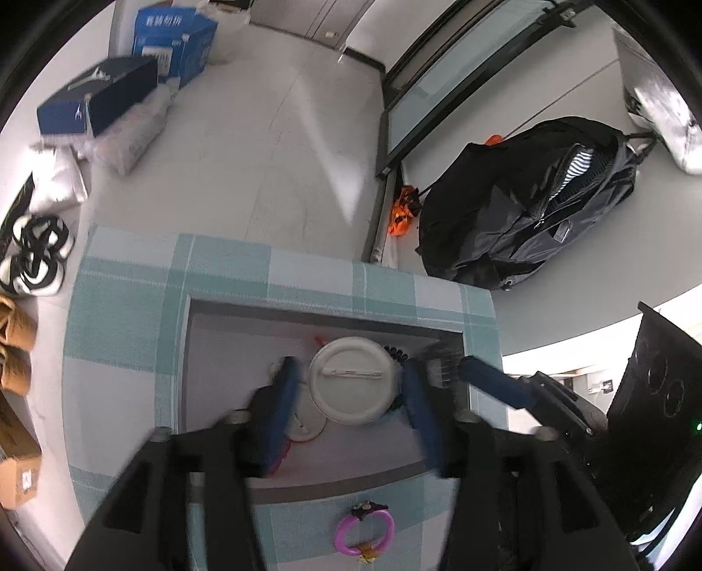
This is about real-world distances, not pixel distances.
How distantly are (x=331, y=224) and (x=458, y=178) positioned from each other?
0.432 m

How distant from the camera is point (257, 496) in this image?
104 mm

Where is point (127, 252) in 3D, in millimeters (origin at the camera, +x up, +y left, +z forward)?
(33, 158, 141)

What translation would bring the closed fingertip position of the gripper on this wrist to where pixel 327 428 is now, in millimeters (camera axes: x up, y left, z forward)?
(-57, 16, 47)

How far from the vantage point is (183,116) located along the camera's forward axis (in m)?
0.642

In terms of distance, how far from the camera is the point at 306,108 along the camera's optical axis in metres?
0.954

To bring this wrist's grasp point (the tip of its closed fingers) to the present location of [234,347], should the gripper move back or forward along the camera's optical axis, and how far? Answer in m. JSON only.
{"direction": "forward", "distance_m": 0.032}

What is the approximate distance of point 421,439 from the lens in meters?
0.074

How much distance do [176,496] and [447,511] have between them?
0.274 metres

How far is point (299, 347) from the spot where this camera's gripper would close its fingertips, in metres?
0.064

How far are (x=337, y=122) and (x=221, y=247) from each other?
44.15 inches

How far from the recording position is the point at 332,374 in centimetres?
11.5

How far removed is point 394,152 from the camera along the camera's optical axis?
0.872m

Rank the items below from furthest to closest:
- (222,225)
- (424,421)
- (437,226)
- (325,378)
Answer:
(222,225)
(437,226)
(325,378)
(424,421)

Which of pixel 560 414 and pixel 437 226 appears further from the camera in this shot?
pixel 437 226

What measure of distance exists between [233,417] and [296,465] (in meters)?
0.112

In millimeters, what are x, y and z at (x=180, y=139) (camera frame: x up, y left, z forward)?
(506, 537, 620)

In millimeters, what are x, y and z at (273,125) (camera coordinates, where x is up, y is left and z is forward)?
(651, 289, 830)

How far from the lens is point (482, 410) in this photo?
0.871 feet

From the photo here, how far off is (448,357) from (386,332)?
0.188 ft

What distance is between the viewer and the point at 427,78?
861 mm

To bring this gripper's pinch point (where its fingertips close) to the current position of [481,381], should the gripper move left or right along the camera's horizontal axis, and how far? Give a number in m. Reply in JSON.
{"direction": "right", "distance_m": 0.084}

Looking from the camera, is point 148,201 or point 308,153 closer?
point 148,201

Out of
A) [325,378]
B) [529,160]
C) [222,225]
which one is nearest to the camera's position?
[325,378]

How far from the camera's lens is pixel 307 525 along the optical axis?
146 millimetres

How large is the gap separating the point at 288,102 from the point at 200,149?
51.1cm
